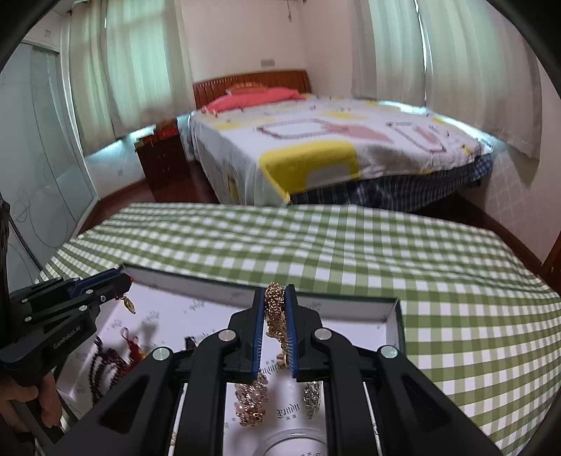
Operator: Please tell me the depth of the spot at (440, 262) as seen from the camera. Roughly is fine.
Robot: 24 centimeters
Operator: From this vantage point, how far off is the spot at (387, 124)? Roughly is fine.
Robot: 64 centimeters
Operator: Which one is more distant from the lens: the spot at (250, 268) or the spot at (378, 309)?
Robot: the spot at (250, 268)
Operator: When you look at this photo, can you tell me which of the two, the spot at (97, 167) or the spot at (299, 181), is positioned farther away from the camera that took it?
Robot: the spot at (97, 167)
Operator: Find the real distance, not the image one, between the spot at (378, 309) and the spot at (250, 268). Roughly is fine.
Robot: 15 centimeters
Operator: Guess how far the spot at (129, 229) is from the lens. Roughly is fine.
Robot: 36 centimeters
